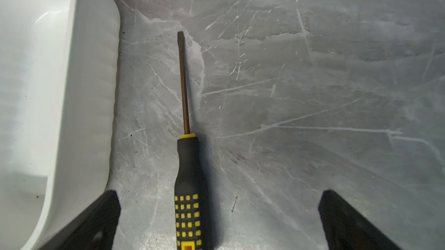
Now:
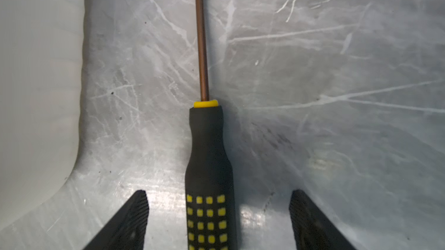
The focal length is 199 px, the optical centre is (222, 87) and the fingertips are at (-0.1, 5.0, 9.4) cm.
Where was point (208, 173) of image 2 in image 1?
[186, 179]
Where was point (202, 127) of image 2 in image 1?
[184, 151]
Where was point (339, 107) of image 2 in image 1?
[273, 131]
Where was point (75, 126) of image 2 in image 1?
[107, 159]
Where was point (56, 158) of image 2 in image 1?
[95, 179]
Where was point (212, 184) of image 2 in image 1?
[189, 186]
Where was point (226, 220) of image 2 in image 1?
[199, 211]
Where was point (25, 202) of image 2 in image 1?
[78, 204]
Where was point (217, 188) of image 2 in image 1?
[192, 189]
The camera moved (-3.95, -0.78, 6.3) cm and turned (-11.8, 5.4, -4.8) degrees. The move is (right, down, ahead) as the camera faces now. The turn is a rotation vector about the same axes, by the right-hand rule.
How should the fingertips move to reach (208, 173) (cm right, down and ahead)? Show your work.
Same point in image 1: (186, 179)
Lens distortion: small
Corrected for the turn = (186, 179) rotated by (11.8, -5.4, 4.8) degrees = (164, 131)
Shift in x = 164 − 208 = -44 px
Pixels from centre = 164 − 222 = -58 px
Depth = (focal length × move right − pixels from centre × move ahead) ÷ shift = (199 × (-3.95) − (-58) × 6.3) ÷ (-44) = (-786.05 − (-365.4)) ÷ (-44) = -420.65 ÷ (-44) = 9.6 cm
Right of the camera ≈ -0.7 cm
Down from the camera ≈ 3.9 cm
From the fingertips = (right, down, depth) − fingertips = (-0.7, 3.9, 9.6) − (-0.1, 5.0, 9.4) = (-0.6, -1.1, 0.2) cm
Between the fingers? maybe
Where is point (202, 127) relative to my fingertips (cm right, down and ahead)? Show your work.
Same point in image 1: (184, 151)
Lens distortion: small
Corrected for the turn = (184, 151) rotated by (11.8, -5.4, 4.8) degrees = (163, 105)
Shift in x = 163 − 202 = -39 px
Pixels from centre = 163 − 222 = -59 px
Depth = (focal length × move right − pixels from centre × move ahead) ÷ shift = (199 × (-3.95) − (-59) × 6.3) ÷ (-39) = (-786.05 − (-371.7)) ÷ (-39) = -414.35 ÷ (-39) = 10.6 cm
Right of the camera = (x − centre x) × depth ÷ focal length = (202 − 222) × 10.6 ÷ 199 = -1.1 cm
Down from the camera = (y − centre y) × depth ÷ focal length = (127 − 87) × 10.6 ÷ 199 = 2.1 cm
From the fingertips = (right, down, depth) − fingertips = (-1.1, 2.1, 10.6) − (-0.1, 5.0, 9.4) = (-1.0, -2.9, 1.2) cm
Between the fingers? no
